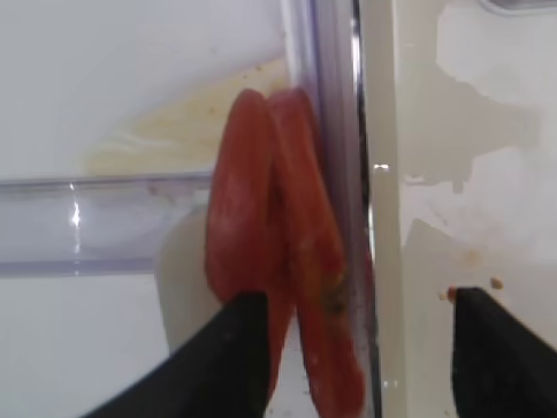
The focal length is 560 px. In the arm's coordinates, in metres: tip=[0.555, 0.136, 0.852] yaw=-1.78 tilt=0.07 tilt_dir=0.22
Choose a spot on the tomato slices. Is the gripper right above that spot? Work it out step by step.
Tomato slices: pixel (289, 297)
Where the gripper would land: (365, 220)
Gap right in the picture ≈ -0.020 m
Gap up in the picture ≈ -0.007 m
Picture right, in the arm's axes = (cos(yaw), sin(yaw)) = (cos(-1.78), sin(-1.78)) = (-0.208, -0.978)
Picture up, in the arm's axes = (-sin(yaw), cos(yaw)) = (0.978, -0.208)
Move = gap right · picture right + gap up · picture up = -0.020 · (-0.208, -0.978) + (-0.007) · (0.978, -0.208) = (-0.003, 0.021) m
New position = tip + move = (0.555, 0.136) + (-0.003, 0.021) = (0.552, 0.157) m
Length of the move = √((-0.003)² + 0.021²) = 0.021 m
Lined up (within 0.02 m)? 0.021 ≥ 0.02, so no
